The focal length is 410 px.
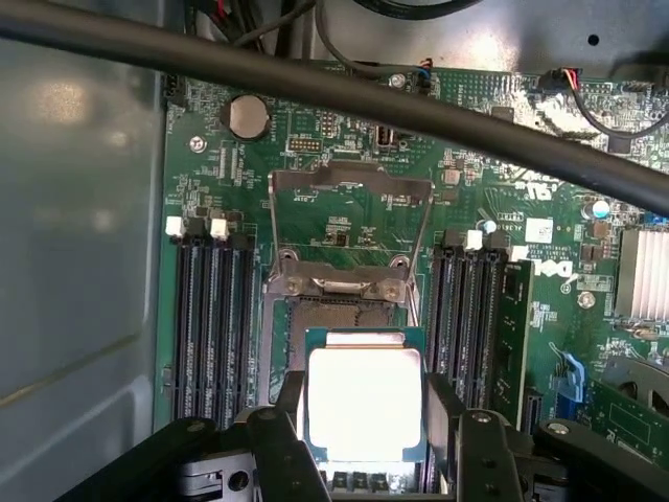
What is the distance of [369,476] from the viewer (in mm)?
208

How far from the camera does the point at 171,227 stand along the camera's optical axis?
184 mm

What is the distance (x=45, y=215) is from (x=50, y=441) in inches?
2.95

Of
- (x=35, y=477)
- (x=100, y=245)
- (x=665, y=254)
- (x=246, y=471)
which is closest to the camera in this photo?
(x=246, y=471)

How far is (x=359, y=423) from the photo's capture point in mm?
134

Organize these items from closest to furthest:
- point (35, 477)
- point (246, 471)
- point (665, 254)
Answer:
point (246, 471), point (35, 477), point (665, 254)

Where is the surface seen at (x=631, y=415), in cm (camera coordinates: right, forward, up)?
(11.8, 16.1, -6.3)

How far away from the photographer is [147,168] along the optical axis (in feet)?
0.628

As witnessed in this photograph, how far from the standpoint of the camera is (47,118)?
123mm

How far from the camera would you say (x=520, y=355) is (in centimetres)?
17.4

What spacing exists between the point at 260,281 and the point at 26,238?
0.334 feet

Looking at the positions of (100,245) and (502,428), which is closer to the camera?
(502,428)

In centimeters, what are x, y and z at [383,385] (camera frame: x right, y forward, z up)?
(1.6, 13.5, -4.3)

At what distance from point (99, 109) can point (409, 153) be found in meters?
0.132

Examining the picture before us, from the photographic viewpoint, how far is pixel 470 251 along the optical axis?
0.613 feet

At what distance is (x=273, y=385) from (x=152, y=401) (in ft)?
0.209

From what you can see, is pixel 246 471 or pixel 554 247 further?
pixel 554 247

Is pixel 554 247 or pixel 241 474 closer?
pixel 241 474

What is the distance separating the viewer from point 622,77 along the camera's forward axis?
0.210 meters

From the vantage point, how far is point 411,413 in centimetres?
13.4

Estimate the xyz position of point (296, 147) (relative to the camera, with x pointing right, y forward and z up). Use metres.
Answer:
(-0.018, 0.200, 0.052)

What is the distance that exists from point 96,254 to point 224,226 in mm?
52

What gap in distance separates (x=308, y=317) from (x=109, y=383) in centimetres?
9.0
